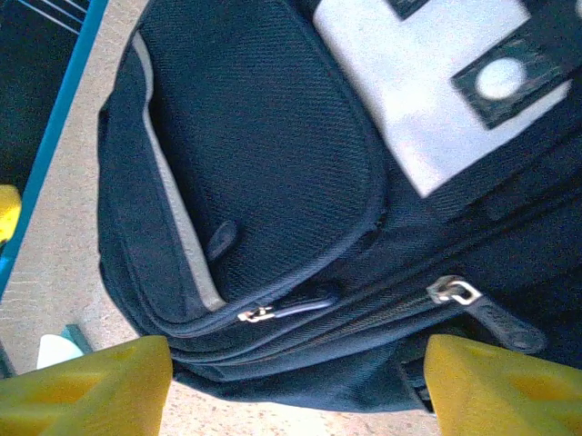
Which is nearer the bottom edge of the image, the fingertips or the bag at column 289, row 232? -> the fingertips
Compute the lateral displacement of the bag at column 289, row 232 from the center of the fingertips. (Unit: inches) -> left 0.1 inches
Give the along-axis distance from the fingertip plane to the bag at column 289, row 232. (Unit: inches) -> approximately 2.8 inches
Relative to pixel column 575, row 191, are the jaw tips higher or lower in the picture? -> lower
